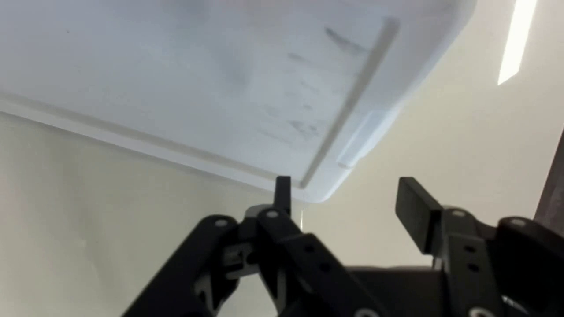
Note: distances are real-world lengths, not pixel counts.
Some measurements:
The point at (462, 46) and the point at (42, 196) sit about 36.8 centimetres from each other.
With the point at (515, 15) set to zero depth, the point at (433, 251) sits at -8.9 centimetres.
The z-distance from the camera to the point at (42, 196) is 29.0 centimetres.
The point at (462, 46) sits 23.2 centimetres from the camera.
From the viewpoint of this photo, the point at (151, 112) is 22.3 centimetres away.
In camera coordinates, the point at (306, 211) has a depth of 29.8 centimetres.
